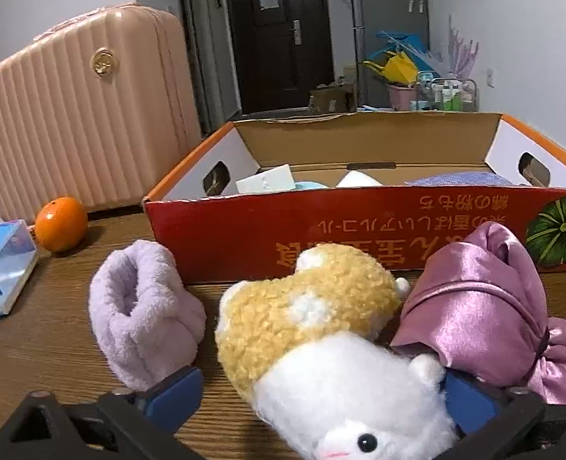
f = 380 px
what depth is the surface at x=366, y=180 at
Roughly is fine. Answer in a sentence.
In this image, the depth of the surface at x=366, y=180 is roughly 25 cm.

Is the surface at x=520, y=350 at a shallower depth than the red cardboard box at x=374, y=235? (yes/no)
Yes.

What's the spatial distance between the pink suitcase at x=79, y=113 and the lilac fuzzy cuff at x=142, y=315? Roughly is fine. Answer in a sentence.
The pink suitcase at x=79, y=113 and the lilac fuzzy cuff at x=142, y=315 sit about 30 cm from each other.

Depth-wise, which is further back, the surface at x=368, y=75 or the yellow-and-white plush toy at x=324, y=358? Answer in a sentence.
Looking at the surface at x=368, y=75 and the yellow-and-white plush toy at x=324, y=358, the one further back is the surface at x=368, y=75.

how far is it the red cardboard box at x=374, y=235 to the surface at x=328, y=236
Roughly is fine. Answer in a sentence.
The red cardboard box at x=374, y=235 and the surface at x=328, y=236 sit about 3 cm from each other.

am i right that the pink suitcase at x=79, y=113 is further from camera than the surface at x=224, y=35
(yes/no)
No.

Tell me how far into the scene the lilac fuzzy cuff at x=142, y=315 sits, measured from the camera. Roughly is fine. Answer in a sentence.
Along the camera's viewing axis, the lilac fuzzy cuff at x=142, y=315 is 18 cm out.

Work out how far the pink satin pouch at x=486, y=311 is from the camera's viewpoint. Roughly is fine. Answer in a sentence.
Relative to the camera, the pink satin pouch at x=486, y=311 sits at a depth of 12 cm.

